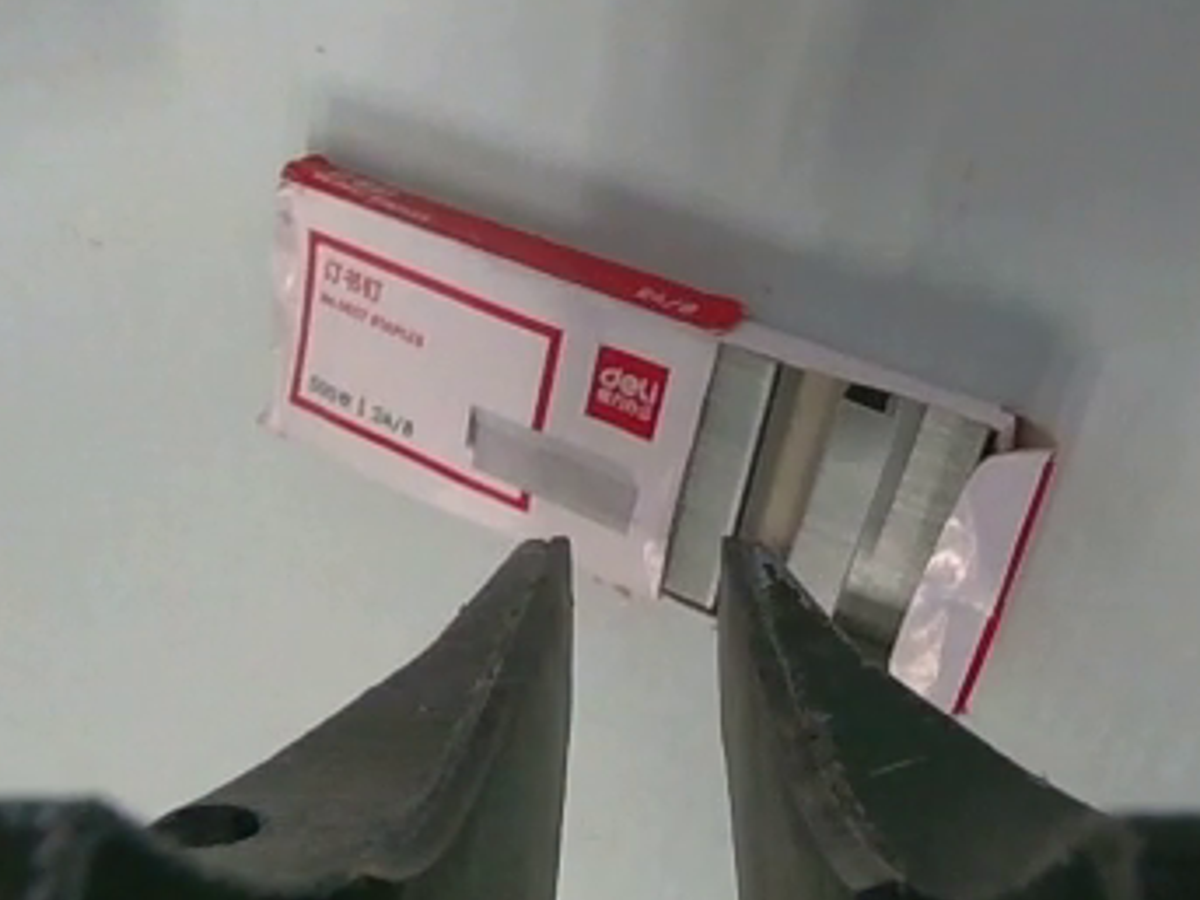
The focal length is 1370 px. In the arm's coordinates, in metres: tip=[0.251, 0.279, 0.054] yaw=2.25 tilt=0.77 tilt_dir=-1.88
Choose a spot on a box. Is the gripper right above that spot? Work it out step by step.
Box: at (540, 386)
Where the gripper would land: (726, 513)
Error right in the picture ~ -0.024 m
Error up in the picture ~ 0.014 m
Picture right, in the arm's axes = (cos(yaw), sin(yaw)) = (cos(2.25), sin(2.25)) = (-0.628, 0.778)
Picture up, in the arm's axes = (-sin(yaw), cos(yaw)) = (-0.778, -0.628)
Move = error right * picture right + error up * picture up = -0.024 * (-0.628, 0.778) + 0.014 * (-0.778, -0.628) = (0.004, -0.027) m
New position = tip + move = (0.251, 0.279) + (0.004, -0.027) = (0.255, 0.252) m
Length of the move = sqrt(0.004**2 + (-0.027)**2) = 0.027 m
Lined up (within 0.02 m)? 0.027 >= 0.02, so no
